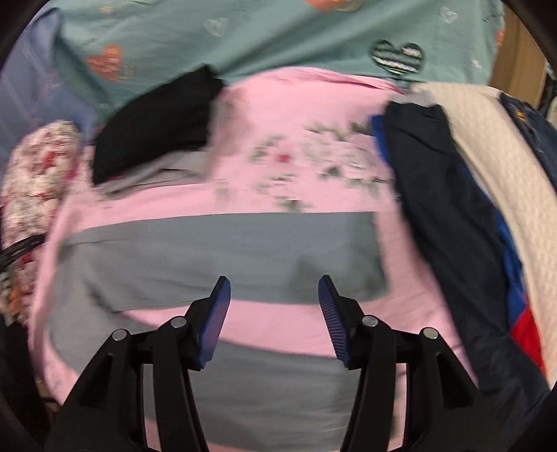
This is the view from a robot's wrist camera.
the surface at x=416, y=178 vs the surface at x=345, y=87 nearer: the surface at x=416, y=178
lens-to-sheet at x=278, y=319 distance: 21.1 cm
